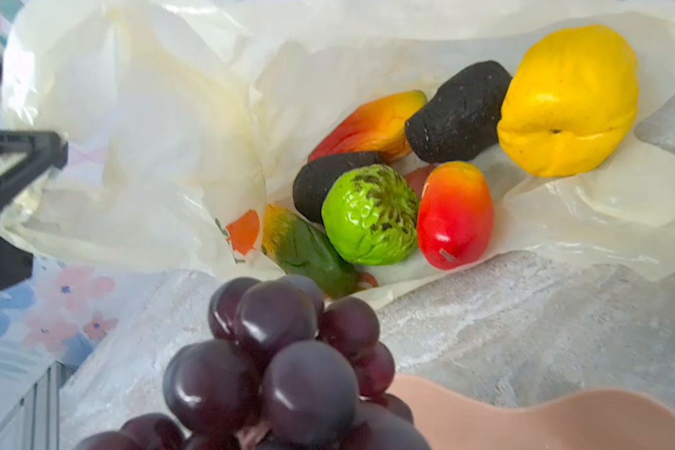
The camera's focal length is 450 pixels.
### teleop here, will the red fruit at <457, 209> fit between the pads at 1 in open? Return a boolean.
false

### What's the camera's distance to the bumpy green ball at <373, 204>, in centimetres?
30.2 cm

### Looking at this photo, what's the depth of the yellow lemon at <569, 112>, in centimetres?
25.1 cm

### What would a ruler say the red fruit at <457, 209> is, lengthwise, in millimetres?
65 mm

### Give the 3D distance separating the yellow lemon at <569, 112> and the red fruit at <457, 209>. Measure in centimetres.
7.6 cm

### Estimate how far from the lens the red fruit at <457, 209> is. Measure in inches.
10.8 in

